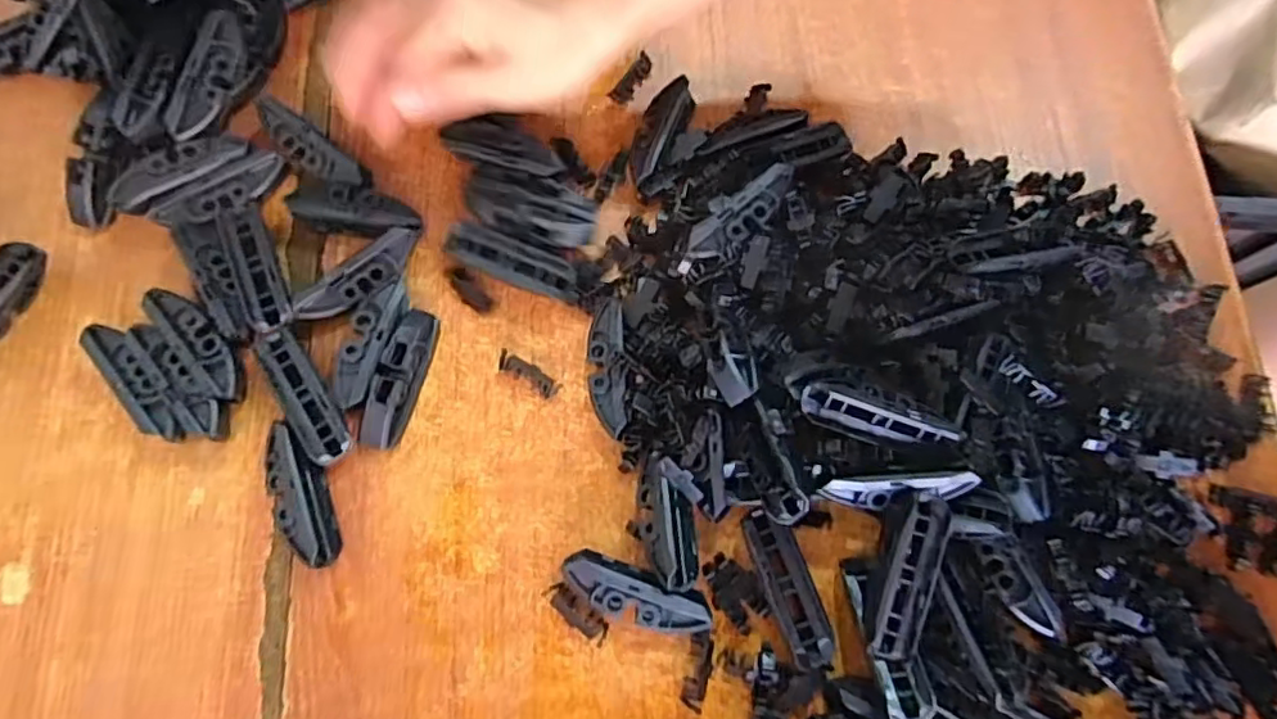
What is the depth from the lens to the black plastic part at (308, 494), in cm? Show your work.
Edges: (281, 419), (318, 568)
Real span parallel to the image plane ≈ 7.3 cm
Span in the image = √((318 − 281)² + (568 − 419)²) = 154 px
Focal length ≈ 720 px
Distance from the camera = focal length × real span / span in the image = 720 × 7.3 / 154 = 34.1 cm
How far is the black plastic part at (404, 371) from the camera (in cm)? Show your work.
Edges: (423, 310), (373, 448)
Real span parallel to the image plane ≈ 7.4 cm
Span in the image = √((423 − 373)² + (448 − 310)²) = 147 px
Distance from the camera = focal length × real span / span in the image = 720 × 7.4 / 147 = 36.2 cm
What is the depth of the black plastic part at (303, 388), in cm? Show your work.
Edges: (267, 331), (339, 459)
Real span parallel to the image plane ≈ 7.3 cm
Span in the image = √((339 − 267)² + (459 − 331)²) = 147 px
Distance from the camera = focal length × real span / span in the image = 720 × 7.3 / 147 = 35.8 cm
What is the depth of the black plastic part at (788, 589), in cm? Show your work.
Edges: (757, 509), (821, 669)
Real span parallel to the image plane ≈ 8.1 cm
Span in the image = √((821 − 757)² + (669 − 509)²) = 172 px
Distance from the camera = focal length × real span / span in the image = 720 × 8.1 / 172 = 33.9 cm
